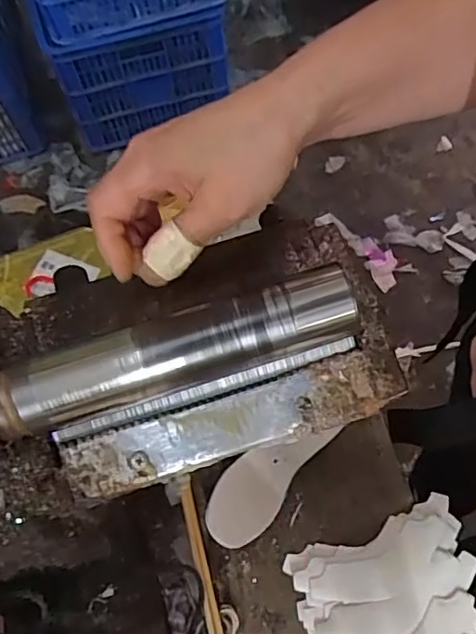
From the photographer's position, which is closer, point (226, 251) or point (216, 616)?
point (226, 251)

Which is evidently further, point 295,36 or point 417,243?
point 295,36

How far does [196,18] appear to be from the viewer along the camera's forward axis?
1.341 metres

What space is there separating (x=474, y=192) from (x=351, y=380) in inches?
50.42

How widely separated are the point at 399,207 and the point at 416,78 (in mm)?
1150

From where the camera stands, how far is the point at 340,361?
30.4cm

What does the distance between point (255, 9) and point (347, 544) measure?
5.411 feet

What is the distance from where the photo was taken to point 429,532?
17.50 inches

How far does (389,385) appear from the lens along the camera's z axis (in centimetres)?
29.4

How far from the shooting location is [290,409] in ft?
0.983

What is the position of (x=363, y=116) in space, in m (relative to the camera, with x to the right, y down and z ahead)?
(0.066, -0.102, 0.310)

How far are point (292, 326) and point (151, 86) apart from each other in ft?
4.318

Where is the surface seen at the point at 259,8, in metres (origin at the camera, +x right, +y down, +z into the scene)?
(0.066, -0.860, 1.743)

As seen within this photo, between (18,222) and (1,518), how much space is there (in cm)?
136.5

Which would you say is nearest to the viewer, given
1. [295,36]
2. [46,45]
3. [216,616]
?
[216,616]

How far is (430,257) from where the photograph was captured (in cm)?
136.8

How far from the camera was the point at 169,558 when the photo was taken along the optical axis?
0.463 metres

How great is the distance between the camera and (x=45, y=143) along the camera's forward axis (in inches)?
62.47

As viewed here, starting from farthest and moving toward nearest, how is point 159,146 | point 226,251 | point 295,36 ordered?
point 295,36
point 226,251
point 159,146

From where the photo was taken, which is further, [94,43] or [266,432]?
[94,43]

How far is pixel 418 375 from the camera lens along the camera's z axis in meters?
1.236

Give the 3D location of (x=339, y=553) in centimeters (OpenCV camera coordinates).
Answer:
(8.3, 19.4, 45.0)

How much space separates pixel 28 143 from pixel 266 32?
0.737 m
